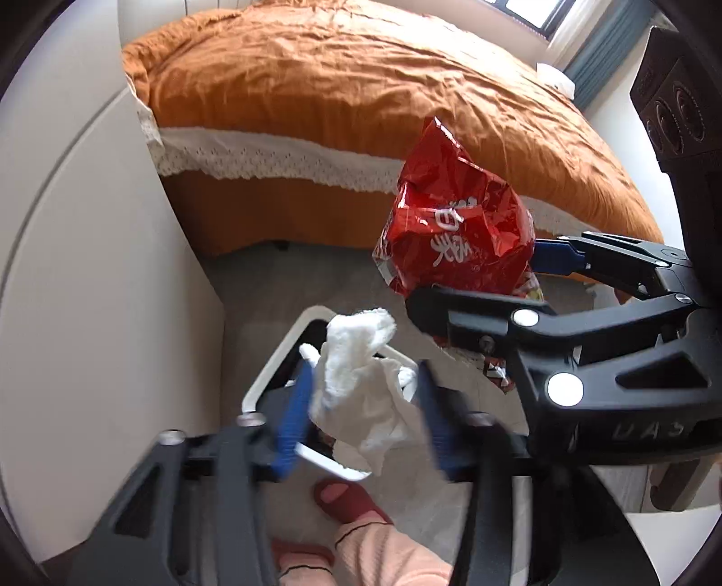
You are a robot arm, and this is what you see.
In the comparison between the white bin at (279, 361) and the spot at pixel (370, 504), the closer to the camera is the white bin at (279, 361).
Of the orange bed at (361, 90) and the spot at pixel (289, 424), the lower depth value goes to the spot at pixel (289, 424).
The distance separating the orange bed at (361, 90) and the white bin at (279, 361) is roughly forty-two centimetres.
The spot at pixel (335, 470) sits thirty-three centimetres from the camera.
The range from the camera to the spot at pixel (359, 514) is fifty centimetres.
Measured from the camera, the spot at pixel (218, 287) is sixty-eight centimetres away.
